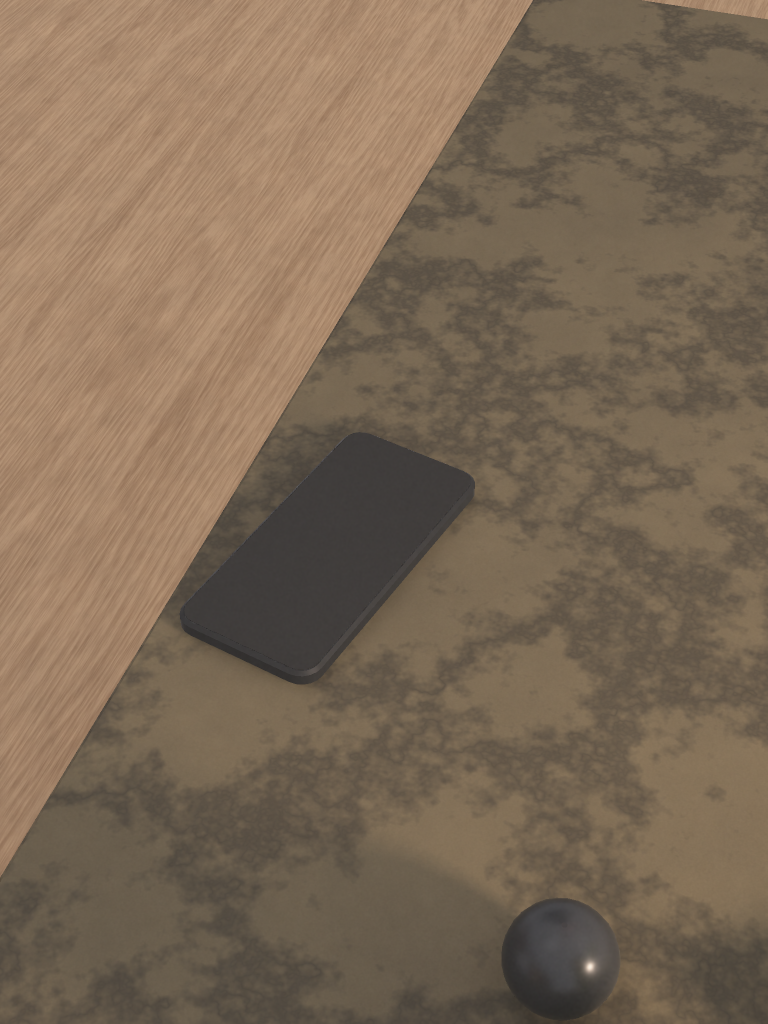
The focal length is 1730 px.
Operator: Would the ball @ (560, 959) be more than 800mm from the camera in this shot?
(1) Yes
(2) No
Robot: 2
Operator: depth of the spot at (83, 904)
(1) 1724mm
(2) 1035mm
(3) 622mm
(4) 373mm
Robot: 3
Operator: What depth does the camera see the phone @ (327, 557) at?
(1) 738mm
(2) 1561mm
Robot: 1
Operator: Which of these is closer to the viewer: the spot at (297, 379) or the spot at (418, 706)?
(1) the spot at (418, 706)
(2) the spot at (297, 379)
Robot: 1
